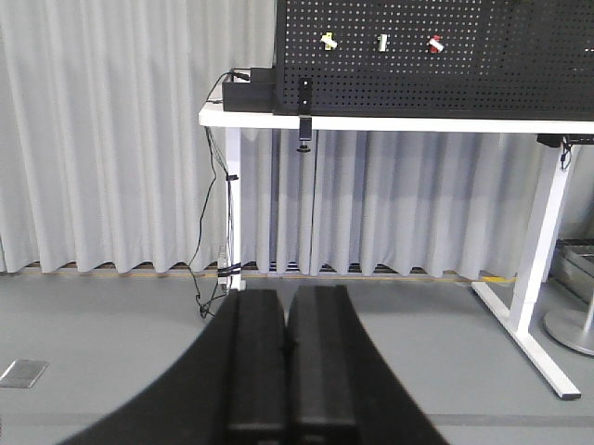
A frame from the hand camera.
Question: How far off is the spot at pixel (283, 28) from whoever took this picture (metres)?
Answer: 1.06

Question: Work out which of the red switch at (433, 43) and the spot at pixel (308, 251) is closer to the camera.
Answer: red switch at (433, 43)

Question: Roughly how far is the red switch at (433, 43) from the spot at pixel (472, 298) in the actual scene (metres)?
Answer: 1.28

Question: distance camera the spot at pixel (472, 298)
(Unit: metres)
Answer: 1.97

